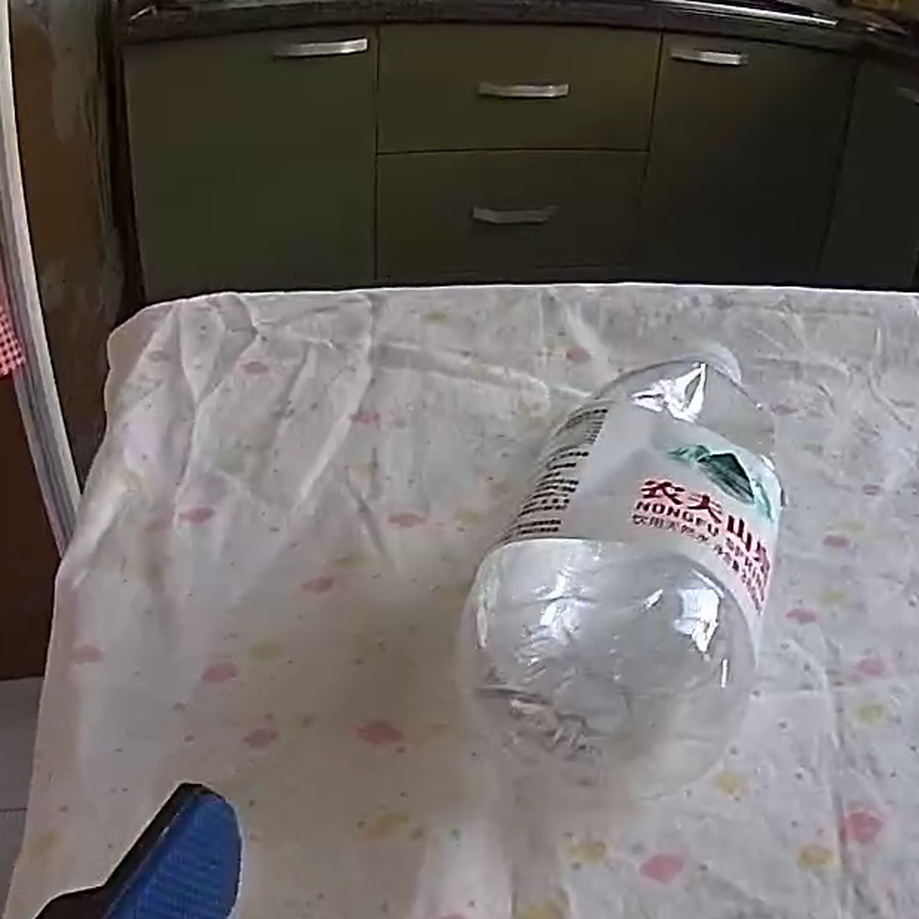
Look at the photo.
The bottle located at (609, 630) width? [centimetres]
Something like 6.0 centimetres.
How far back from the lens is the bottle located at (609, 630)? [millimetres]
It's 191 millimetres away.
